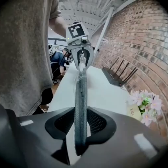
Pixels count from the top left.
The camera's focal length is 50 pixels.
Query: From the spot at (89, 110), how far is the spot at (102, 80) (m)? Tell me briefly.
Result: The distance is about 0.348 metres.
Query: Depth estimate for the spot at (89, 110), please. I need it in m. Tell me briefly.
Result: 0.088 metres or so.
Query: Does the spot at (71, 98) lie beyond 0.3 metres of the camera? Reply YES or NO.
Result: NO
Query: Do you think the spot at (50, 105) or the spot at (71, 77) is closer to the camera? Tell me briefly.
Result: The spot at (50, 105).
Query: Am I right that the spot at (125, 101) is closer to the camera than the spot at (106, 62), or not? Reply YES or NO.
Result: YES
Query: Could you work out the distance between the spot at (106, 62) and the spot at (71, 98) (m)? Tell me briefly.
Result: My estimate is 1.057 metres.
